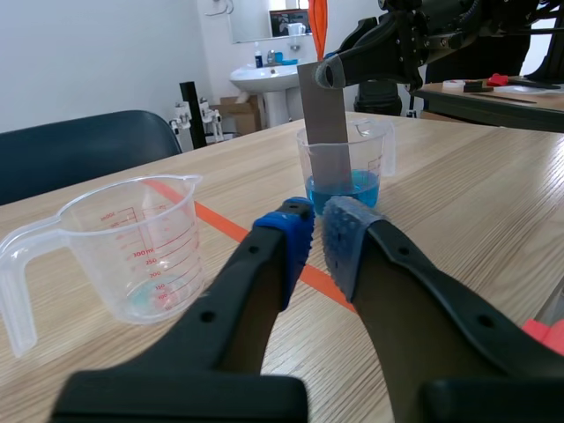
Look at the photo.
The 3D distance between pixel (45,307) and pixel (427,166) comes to 46.5 centimeters.
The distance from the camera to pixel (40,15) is 174.3 centimeters.
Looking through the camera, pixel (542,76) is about 93.8 centimeters away.
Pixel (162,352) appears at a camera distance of 7.7 centimeters.
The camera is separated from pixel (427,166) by 48.1 centimeters.
